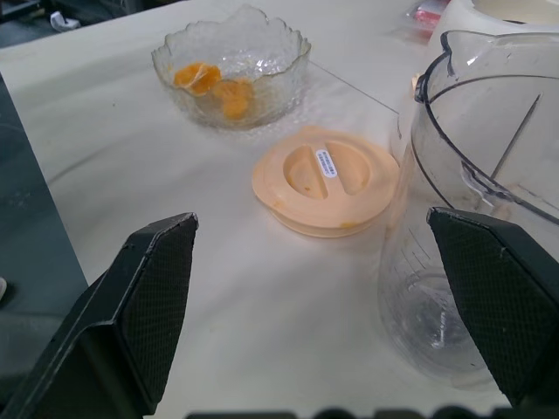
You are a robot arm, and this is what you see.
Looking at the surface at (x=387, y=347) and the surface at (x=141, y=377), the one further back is the surface at (x=387, y=347).
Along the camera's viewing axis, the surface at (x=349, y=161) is 34.2 cm out.
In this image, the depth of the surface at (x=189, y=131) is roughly 40.7 cm.
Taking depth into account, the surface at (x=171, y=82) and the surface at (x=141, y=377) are 42.5 cm apart.
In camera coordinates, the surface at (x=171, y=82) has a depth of 43.0 cm.
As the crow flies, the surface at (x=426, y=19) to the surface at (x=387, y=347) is 50.5 cm.
